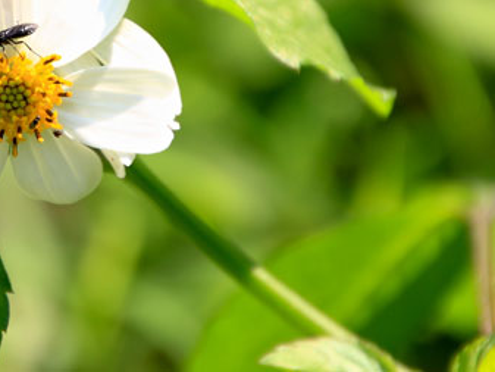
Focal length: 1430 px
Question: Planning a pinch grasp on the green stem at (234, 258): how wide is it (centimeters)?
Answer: 0.3 cm

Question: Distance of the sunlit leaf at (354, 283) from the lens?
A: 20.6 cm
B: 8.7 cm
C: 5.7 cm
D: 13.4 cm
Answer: A

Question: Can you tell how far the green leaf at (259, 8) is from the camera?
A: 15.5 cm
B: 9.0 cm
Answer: A

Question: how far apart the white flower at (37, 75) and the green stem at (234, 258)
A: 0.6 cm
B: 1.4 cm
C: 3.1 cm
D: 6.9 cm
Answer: C

